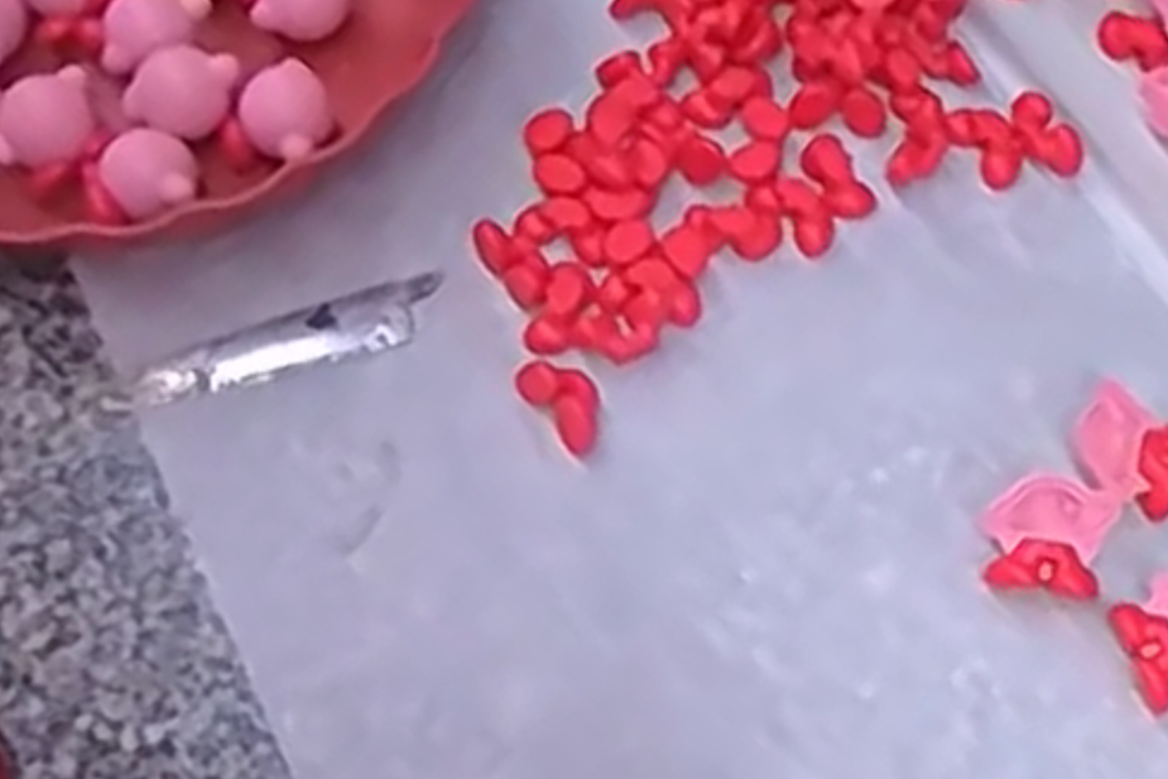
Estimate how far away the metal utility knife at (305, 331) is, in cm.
51.2
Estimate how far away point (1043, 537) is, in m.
0.47
